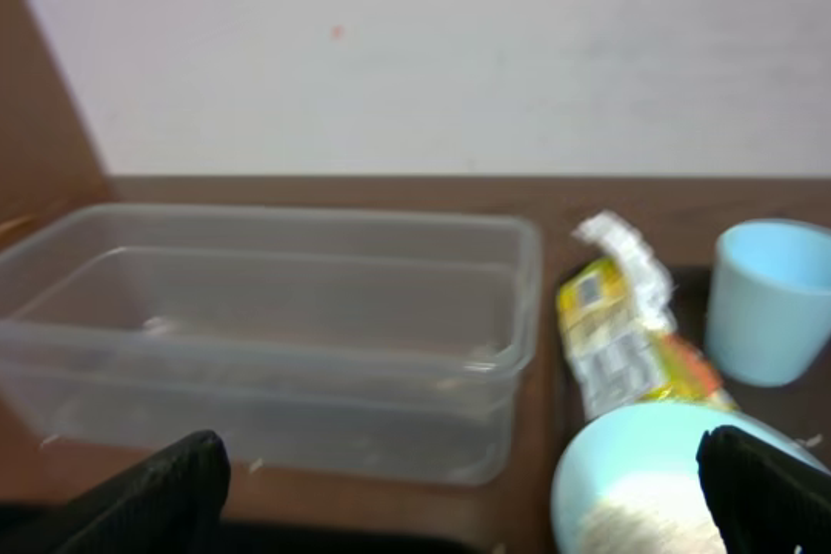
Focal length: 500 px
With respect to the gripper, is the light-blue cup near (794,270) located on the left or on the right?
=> right
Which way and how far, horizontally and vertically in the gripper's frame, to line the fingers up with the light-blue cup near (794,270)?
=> right by 207mm, down by 61mm
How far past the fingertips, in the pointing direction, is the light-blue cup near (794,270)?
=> approx. 212mm
